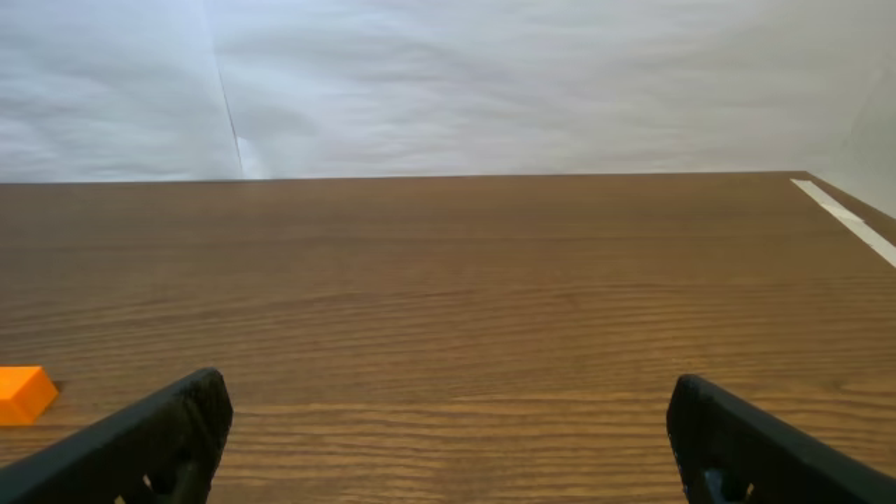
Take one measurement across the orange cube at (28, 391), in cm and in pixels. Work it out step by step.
Actual span: about 3.7 cm
Endpoints: (28, 367), (28, 424)
Span in the image = 424 - 367 = 57 px
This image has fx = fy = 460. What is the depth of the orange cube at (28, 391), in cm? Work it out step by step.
Distance from the camera = focal length * actual span / span in the image = 460 * 3.7 / 57 = 29.9 cm
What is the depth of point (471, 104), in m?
0.579
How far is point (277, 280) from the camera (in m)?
0.429
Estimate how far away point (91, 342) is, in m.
0.359
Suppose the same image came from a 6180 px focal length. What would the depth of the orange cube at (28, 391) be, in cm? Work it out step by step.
Distance from the camera = focal length * actual span / span in the image = 6180 * 3.7 / 57 = 401.2 cm
